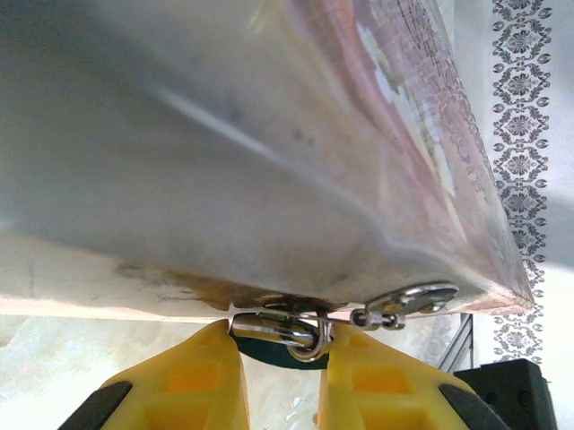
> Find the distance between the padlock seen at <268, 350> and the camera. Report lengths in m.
0.09 m
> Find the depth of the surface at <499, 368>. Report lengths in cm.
17 cm
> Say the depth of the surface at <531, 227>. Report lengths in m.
0.55 m
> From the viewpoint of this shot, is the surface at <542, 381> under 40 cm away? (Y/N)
Y
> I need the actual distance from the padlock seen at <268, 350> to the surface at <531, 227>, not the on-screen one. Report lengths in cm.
61 cm
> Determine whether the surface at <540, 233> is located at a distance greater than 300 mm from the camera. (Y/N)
Y
